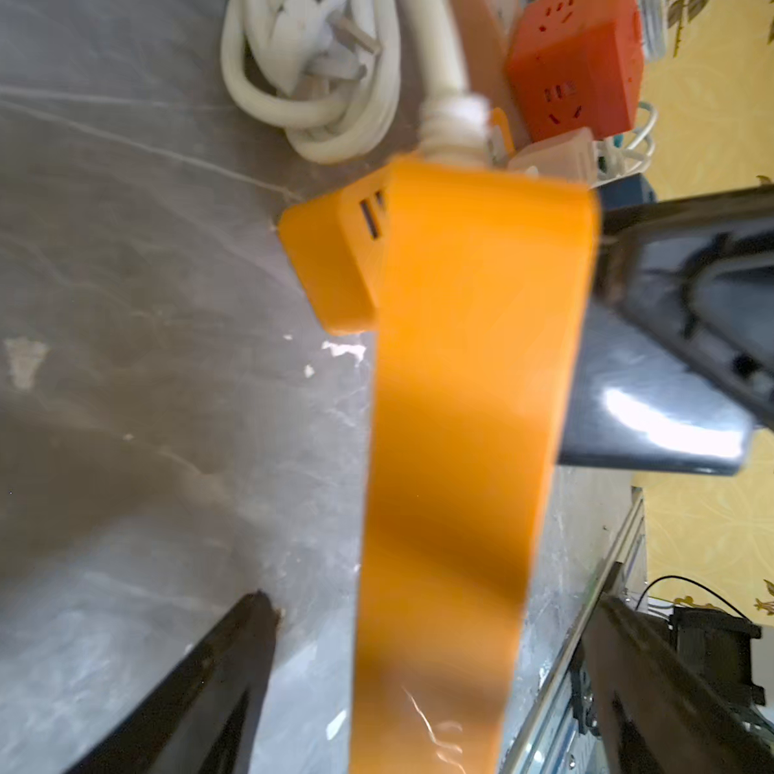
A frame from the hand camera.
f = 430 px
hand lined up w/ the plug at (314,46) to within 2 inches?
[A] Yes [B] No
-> B
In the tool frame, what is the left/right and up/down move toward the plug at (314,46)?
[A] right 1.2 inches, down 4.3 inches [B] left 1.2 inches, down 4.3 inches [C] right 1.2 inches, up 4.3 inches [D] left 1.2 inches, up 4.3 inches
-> D
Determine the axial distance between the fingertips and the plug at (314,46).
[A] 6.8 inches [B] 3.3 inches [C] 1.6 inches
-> B
